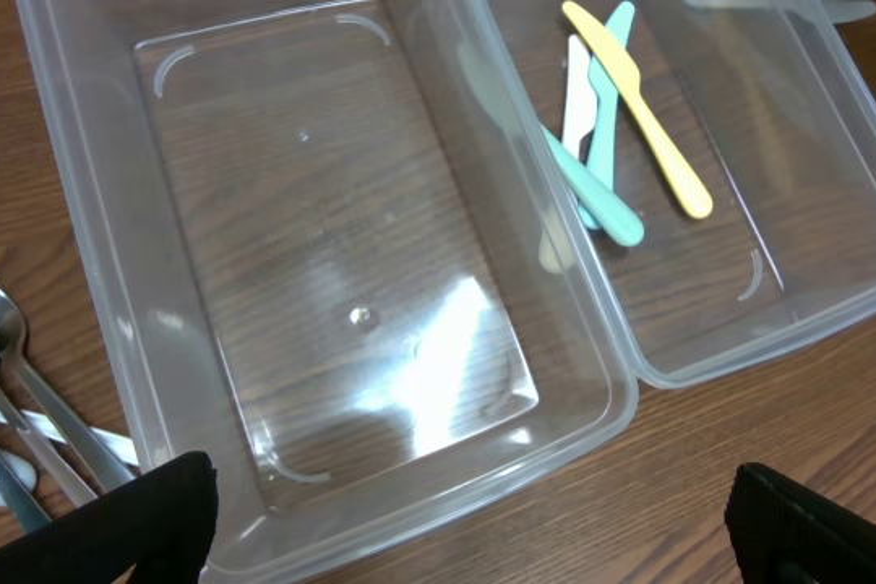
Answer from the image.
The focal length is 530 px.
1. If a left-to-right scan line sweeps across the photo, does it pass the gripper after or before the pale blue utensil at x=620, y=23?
before
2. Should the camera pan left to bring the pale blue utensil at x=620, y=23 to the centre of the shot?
no
